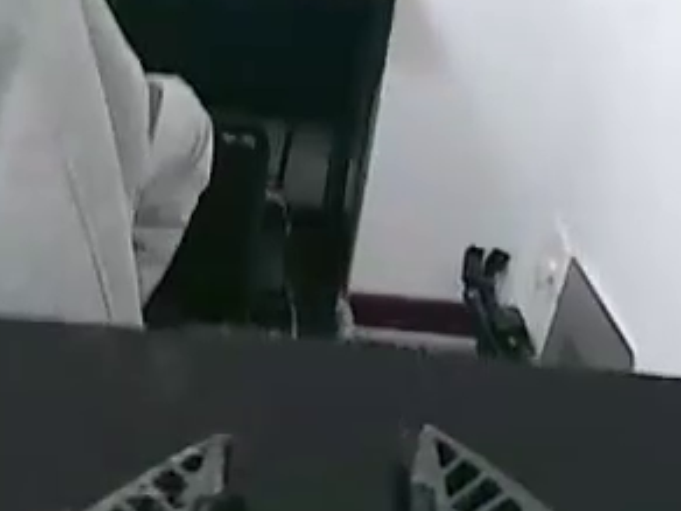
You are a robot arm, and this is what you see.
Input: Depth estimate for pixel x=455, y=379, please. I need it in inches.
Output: The depth is 20.0 in.
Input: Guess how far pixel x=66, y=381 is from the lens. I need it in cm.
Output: Roughly 47.5 cm from the viewpoint.
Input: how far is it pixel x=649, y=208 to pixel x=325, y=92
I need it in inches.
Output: About 29.3 in, straight-line.
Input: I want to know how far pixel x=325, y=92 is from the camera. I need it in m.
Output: 1.768 m or so.
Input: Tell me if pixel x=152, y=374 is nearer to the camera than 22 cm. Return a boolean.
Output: False
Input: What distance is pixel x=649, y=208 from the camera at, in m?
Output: I'd say 1.154 m.
